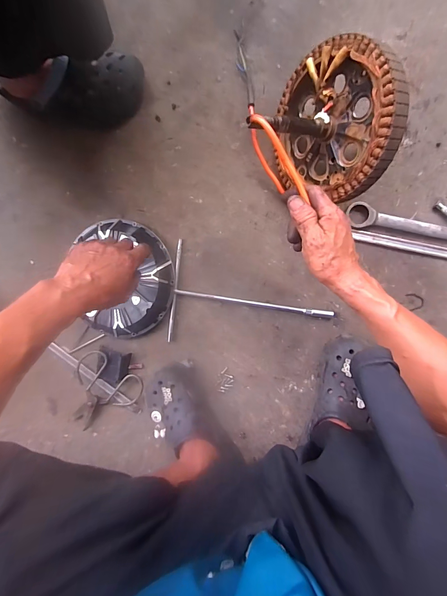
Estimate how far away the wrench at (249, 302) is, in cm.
56.7
